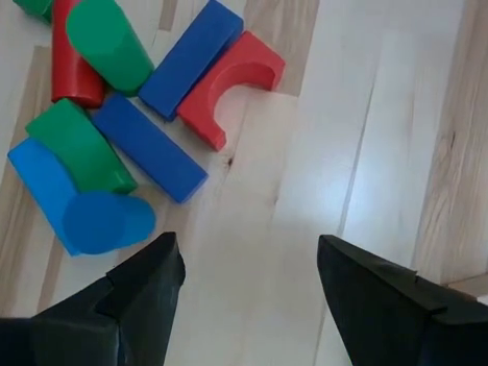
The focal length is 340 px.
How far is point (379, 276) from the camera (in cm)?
7.4
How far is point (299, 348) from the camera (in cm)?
20.6
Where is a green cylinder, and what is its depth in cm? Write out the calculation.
Location: (104, 41)
Edge pixels: (90, 65), (131, 25)
Apparent size = √((131 − 90)² + (65 − 25)²) = 57 px
Real size ≈ 2.7 cm
Distance from the camera = focal length × real size / apparent size = 340 × 2.7 / 57 = 16.1 cm
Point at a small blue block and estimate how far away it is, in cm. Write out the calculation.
Location: (129, 130)
Edge pixels: (103, 106), (195, 190)
Apparent size = √((195 − 103)² + (190 − 106)²) = 125 px
Real size ≈ 7.5 cm
Distance from the camera = focal length × real size / apparent size = 340 × 7.5 / 125 = 20.4 cm
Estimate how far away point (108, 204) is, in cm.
15.5
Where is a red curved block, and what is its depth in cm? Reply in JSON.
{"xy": [250, 64], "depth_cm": 18.7}
